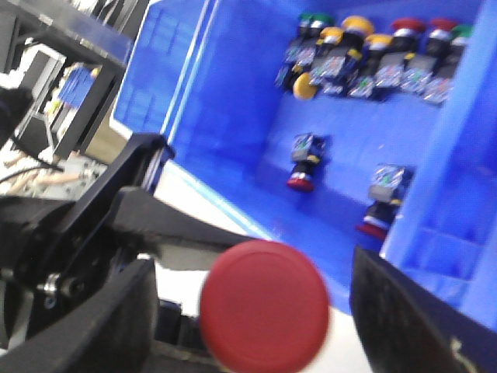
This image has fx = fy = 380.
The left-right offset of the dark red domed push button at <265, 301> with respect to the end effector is 0.003 metres right.
